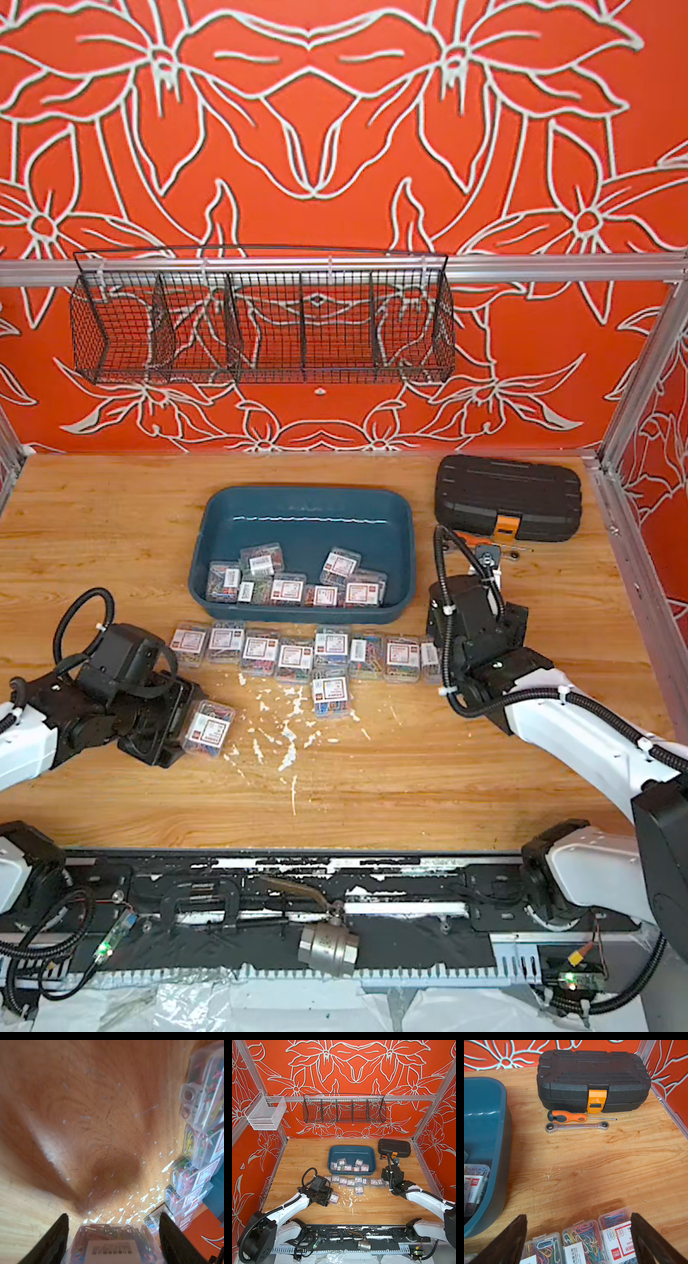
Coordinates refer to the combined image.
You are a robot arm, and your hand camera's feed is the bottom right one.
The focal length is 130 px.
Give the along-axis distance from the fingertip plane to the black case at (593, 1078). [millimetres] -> Looks like 224 mm.
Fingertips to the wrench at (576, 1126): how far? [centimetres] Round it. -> Approximately 20 cm.
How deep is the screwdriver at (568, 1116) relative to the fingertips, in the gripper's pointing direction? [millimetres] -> Approximately 205 mm.
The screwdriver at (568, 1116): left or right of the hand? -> I'm going with left.
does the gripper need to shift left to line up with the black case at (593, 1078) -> No.
